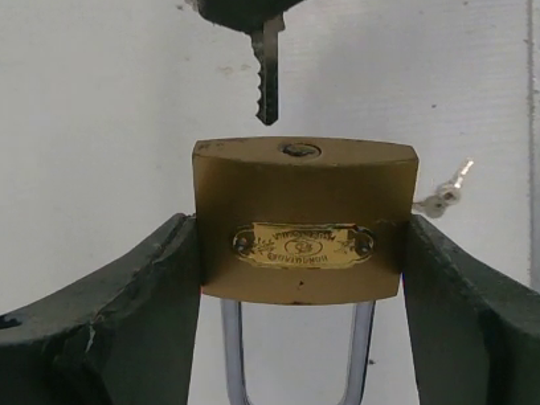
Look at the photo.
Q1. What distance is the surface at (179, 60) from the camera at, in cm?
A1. 35.5

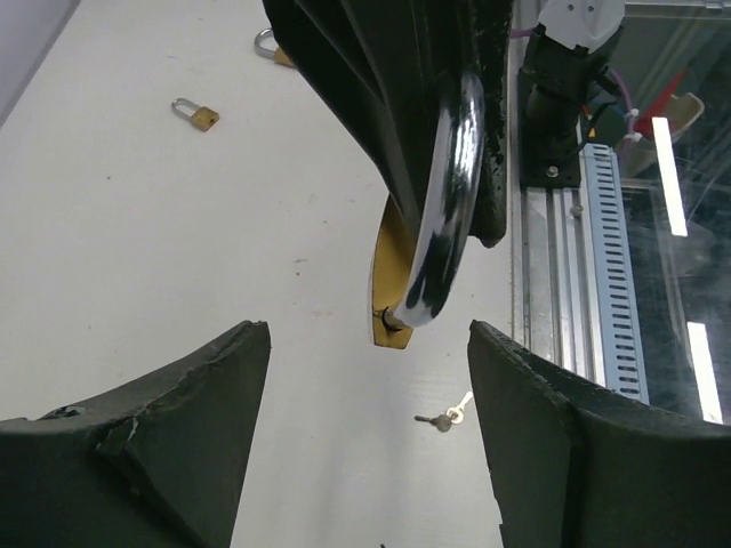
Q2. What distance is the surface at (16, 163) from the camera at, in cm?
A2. 59.4

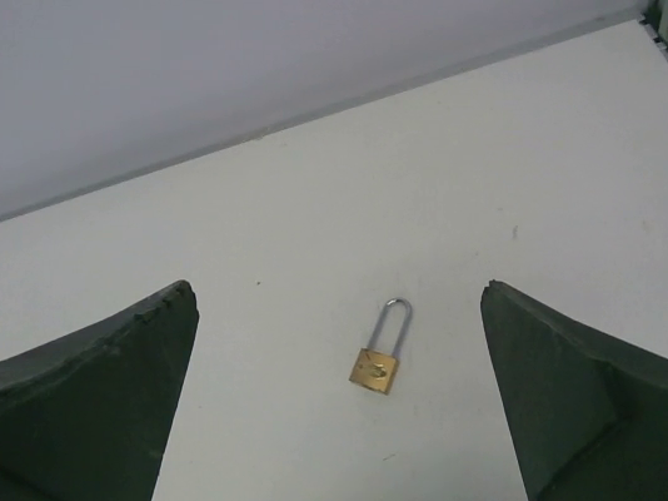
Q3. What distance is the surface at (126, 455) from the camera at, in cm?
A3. 10.4

